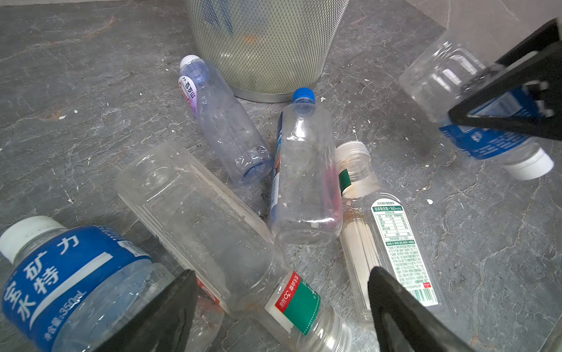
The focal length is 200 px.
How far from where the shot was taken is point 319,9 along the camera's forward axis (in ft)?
0.71

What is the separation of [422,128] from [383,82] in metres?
0.11

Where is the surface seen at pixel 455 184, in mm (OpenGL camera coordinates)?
(242, -11, -281)

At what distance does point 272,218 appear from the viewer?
0.18 metres

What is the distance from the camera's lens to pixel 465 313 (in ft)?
0.68

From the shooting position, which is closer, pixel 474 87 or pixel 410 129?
pixel 474 87

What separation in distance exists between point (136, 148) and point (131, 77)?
12.3cm

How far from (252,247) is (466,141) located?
0.761ft

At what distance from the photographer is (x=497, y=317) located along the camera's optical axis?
0.682 ft

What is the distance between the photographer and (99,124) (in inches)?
9.84

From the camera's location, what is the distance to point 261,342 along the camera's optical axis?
17.5 cm

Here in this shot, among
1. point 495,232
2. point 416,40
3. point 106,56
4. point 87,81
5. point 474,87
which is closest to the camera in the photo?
point 474,87

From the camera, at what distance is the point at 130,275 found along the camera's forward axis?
0.14 m

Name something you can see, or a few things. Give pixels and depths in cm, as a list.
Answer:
- lone bottle [441, 74]: 19.1 cm

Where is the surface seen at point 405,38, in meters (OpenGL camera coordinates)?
(0.299, 0.307, -0.471)

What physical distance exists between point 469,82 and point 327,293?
0.23 m

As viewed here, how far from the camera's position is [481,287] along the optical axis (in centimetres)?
22.0

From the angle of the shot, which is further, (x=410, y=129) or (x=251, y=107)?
(x=410, y=129)
